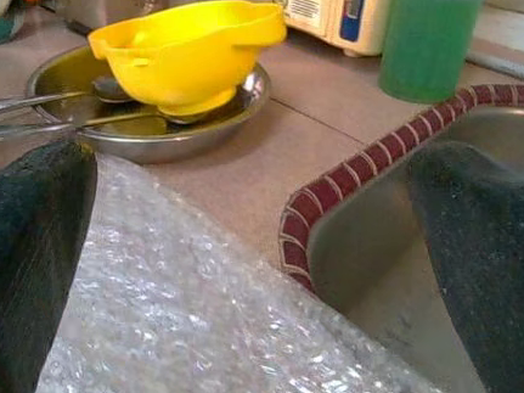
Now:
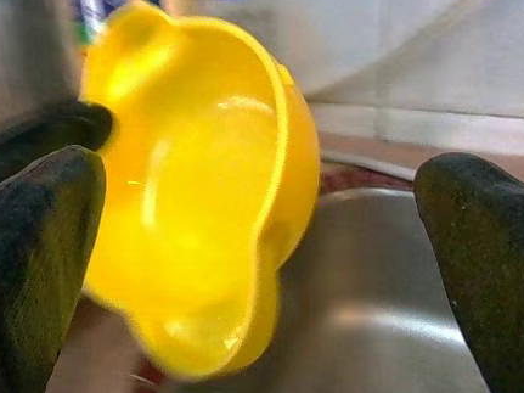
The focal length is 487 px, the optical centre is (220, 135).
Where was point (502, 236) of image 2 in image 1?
on the gripper
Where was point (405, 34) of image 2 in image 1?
out of view
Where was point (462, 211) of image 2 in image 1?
on the gripper
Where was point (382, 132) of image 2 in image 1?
out of view
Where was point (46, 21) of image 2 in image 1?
out of view
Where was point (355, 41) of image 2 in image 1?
out of view
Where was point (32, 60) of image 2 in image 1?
out of view
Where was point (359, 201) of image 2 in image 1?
out of view
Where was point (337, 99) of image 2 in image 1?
out of view
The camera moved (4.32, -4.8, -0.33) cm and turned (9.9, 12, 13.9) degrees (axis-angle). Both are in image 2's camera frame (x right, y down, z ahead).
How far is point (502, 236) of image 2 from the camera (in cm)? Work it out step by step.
In image 1: it moves with the camera, so can't triangulate
Depth by eye ≈ 7.3 cm
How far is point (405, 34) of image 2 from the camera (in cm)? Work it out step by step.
In image 1: out of view, so can't triangulate
Depth by eye ≈ 45.7 cm
